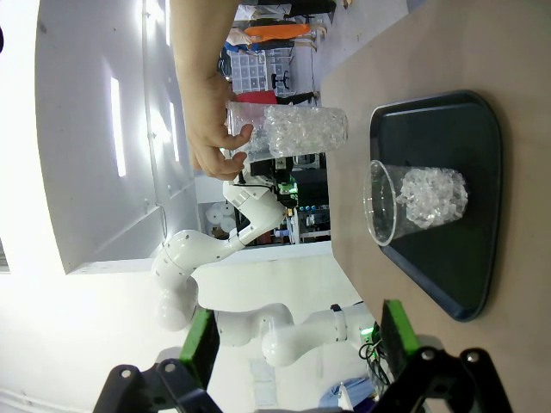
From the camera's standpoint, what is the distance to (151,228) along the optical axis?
3731mm

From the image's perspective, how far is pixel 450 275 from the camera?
1.150 ft

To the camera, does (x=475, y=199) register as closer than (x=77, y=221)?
Yes

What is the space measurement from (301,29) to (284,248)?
299.7 cm

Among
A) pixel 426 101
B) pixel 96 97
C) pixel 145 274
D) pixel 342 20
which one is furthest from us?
pixel 342 20

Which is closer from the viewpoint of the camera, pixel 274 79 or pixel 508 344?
pixel 508 344

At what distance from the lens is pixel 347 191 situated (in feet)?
2.588

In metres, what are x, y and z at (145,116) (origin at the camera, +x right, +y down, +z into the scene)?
(-1.703, -1.321, 3.633)

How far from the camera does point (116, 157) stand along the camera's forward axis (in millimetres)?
2864

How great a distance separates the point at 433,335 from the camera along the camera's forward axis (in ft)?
1.302

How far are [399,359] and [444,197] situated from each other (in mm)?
243

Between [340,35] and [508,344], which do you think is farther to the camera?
[340,35]

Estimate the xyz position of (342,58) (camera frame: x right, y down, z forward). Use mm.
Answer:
(733, -1764, 3041)

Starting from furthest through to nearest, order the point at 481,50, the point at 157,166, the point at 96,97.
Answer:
the point at 157,166
the point at 96,97
the point at 481,50

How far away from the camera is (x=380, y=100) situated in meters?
0.505

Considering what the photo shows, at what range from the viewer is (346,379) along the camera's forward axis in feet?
7.317

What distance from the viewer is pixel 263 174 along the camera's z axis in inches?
25.28

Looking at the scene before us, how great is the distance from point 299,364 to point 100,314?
153.1cm

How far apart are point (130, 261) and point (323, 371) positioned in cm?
169.0

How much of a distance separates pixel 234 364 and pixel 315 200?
5.065ft

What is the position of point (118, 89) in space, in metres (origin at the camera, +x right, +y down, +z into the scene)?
(-1.695, -1.379, 2.832)

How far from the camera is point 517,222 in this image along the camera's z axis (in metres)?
0.225

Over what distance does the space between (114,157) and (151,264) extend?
1449 mm
